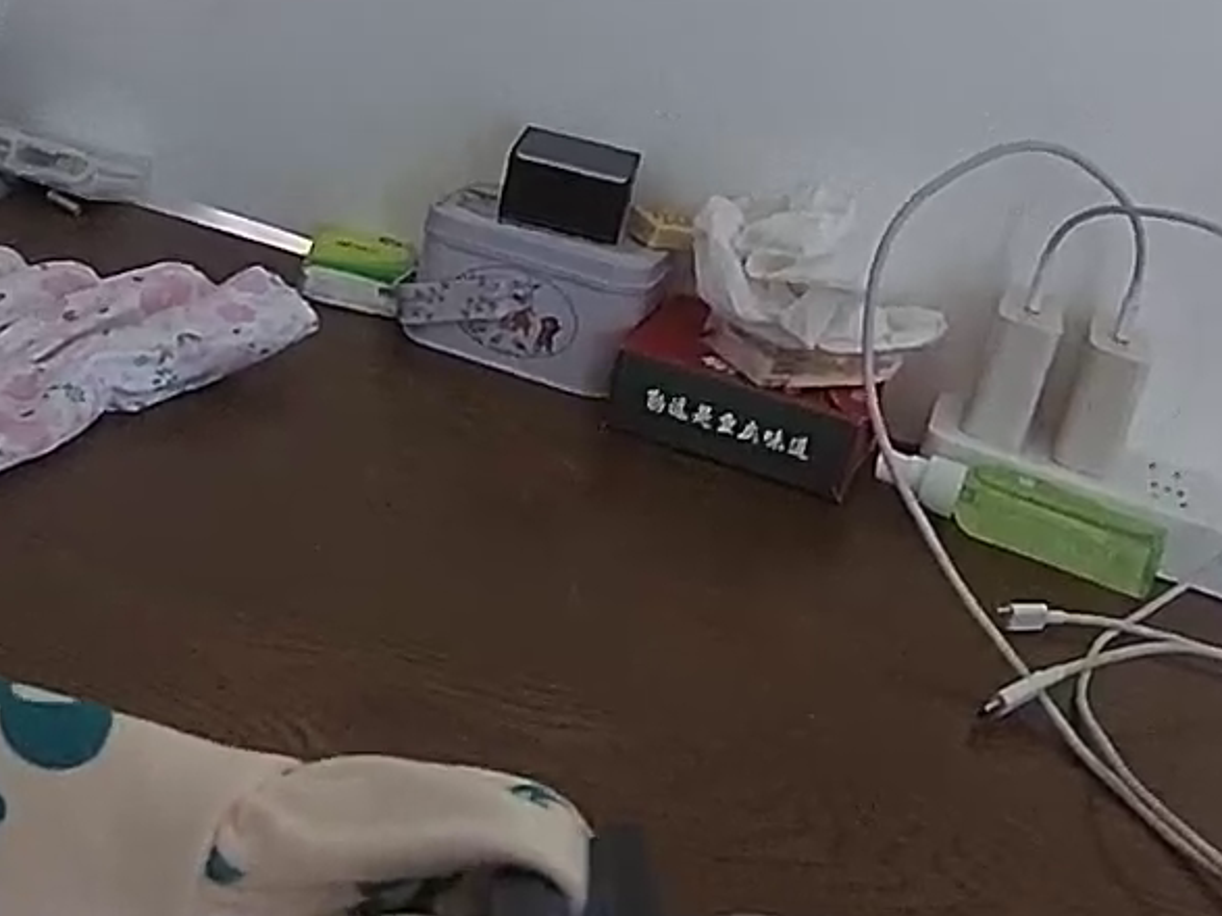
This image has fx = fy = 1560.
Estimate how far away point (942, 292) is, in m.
0.696
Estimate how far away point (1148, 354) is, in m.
0.631
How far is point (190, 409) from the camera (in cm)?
58.7
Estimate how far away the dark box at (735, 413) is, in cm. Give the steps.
True span ≈ 11.1 cm
Edge pixels: (623, 346), (853, 484)
Apparent span = √((853 − 623)² + (484 − 346)²) = 268 px
Distance = focal length × true span ÷ apparent span = 1560 × 11.1 ÷ 268 = 64.6 cm
